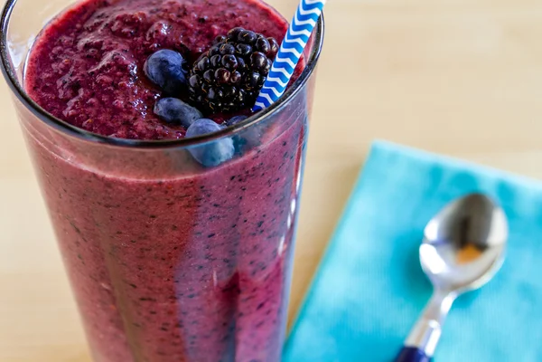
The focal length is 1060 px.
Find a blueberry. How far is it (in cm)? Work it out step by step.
Pixel: (176, 111)
Opposite edges: (154, 105), (200, 118)
Size in pixels = √((200 - 154)² + (118 - 105)²) = 48 px
Real size ≈ 1.3 cm
Depth = focal length × real size / size in pixels = 1060 × 1.3 / 48 = 28.7 cm
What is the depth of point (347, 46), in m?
0.514
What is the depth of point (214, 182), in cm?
28.1
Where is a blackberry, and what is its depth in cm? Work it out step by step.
Pixel: (231, 71)
Opposite edges: (198, 105), (273, 38)
Size in pixels = √((273 - 198)² + (105 - 38)²) = 101 px
Real size ≈ 2.8 cm
Depth = focal length × real size / size in pixels = 1060 × 2.8 / 101 = 29.4 cm
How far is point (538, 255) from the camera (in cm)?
43.7
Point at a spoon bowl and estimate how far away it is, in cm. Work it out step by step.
Pixel: (464, 243)
Opposite edges: (438, 287), (490, 199)
Size in pixels = √((490 - 438)² + (287 - 199)²) = 102 px
Real size ≈ 4.2 cm
Depth = focal length × real size / size in pixels = 1060 × 4.2 / 102 = 43.6 cm
